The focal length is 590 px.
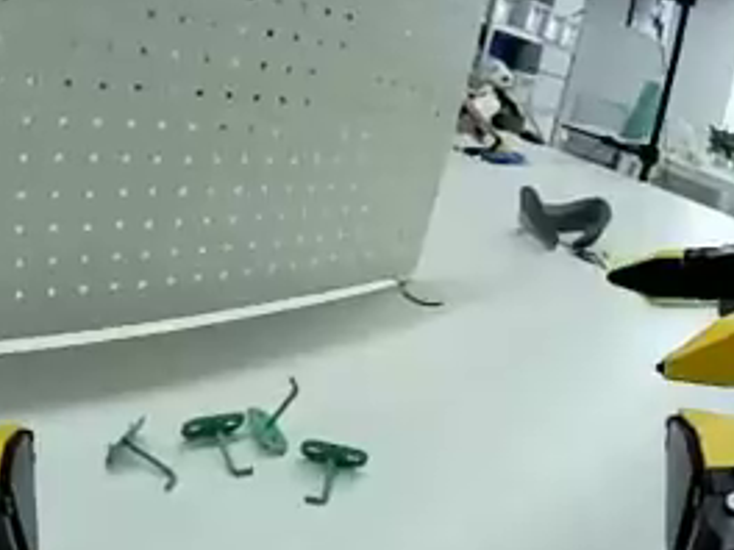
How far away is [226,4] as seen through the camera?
37.8 centimetres

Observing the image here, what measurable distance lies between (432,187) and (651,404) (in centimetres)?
34.0

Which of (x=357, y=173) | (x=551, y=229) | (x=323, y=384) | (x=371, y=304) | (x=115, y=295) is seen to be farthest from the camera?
(x=551, y=229)

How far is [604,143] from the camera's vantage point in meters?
1.992

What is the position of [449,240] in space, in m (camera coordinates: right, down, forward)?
(0.122, -0.050, 0.873)

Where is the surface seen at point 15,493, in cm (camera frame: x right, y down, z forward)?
(-6.3, 4.4, 9.0)

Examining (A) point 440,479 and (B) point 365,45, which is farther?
(B) point 365,45

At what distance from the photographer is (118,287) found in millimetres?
429

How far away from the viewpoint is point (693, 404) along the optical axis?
548mm

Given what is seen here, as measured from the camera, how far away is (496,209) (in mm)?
1090

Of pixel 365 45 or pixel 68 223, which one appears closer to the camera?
pixel 68 223

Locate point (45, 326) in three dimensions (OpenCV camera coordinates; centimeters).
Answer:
(-24.0, 4.9, 39.8)

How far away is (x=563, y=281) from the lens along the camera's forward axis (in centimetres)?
82.1

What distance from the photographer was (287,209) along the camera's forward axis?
51.5 cm

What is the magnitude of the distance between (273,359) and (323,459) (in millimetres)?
127

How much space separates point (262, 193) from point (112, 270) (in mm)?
142

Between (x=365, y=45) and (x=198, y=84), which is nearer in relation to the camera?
(x=198, y=84)

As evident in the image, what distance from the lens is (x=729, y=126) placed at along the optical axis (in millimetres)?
4903

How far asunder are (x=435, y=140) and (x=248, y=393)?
338 mm

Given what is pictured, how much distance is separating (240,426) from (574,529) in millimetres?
241

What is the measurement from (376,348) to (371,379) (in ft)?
0.178

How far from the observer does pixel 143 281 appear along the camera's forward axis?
1.457ft

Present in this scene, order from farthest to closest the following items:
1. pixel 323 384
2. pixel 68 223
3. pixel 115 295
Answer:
pixel 323 384, pixel 115 295, pixel 68 223
